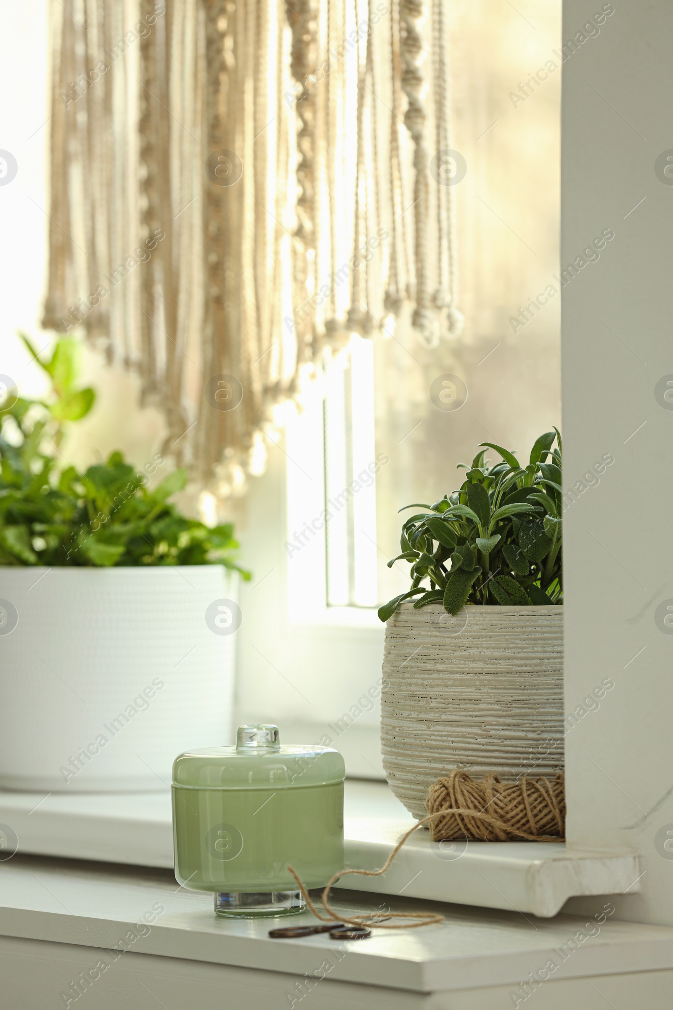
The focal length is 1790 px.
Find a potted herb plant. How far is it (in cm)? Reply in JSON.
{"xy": [478, 628], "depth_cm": 119.9}
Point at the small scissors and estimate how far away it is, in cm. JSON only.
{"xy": [325, 928], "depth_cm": 110.6}
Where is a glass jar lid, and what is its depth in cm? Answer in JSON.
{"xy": [257, 764], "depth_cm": 113.7}
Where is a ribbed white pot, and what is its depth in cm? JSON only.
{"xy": [470, 695], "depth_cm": 119.5}
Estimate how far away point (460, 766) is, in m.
1.198
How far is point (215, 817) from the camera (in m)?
1.128
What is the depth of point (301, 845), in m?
1.136
